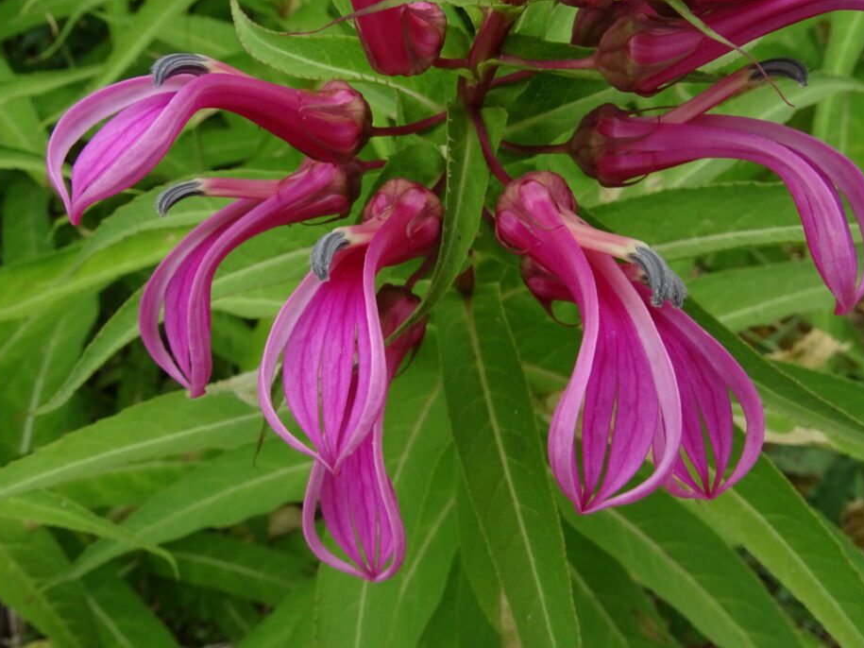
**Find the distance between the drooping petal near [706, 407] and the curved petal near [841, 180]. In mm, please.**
30 millimeters

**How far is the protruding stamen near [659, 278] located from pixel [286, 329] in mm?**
40 millimeters

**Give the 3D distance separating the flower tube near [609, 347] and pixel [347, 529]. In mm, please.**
38 millimeters

